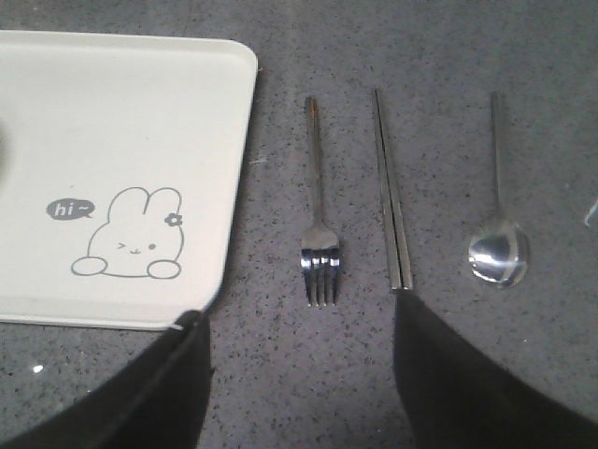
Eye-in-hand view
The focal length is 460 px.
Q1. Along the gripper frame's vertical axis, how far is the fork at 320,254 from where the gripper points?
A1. 5.6 cm down.

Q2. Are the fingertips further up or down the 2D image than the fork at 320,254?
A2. Down.

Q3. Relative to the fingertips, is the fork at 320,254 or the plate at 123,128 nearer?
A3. The fork.

